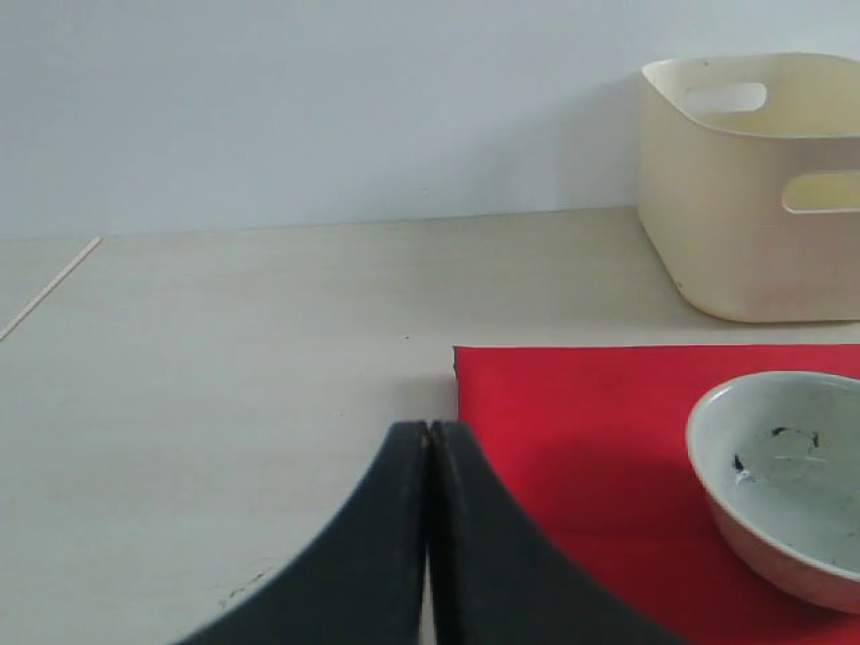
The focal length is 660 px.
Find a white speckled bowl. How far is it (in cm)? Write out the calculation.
Pixel: (771, 436)
Edges: (773, 372), (773, 582)
Size in the image = 582 − 372 = 210 px
Physical size ≈ 10.1 cm
Depth = focal length × physical size / size in the image = 660 × 10.1 / 210 = 31.7 cm
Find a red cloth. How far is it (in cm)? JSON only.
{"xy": [578, 426], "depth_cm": 39.5}
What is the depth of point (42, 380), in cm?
48.9
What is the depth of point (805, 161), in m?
0.410
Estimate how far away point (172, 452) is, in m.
0.417
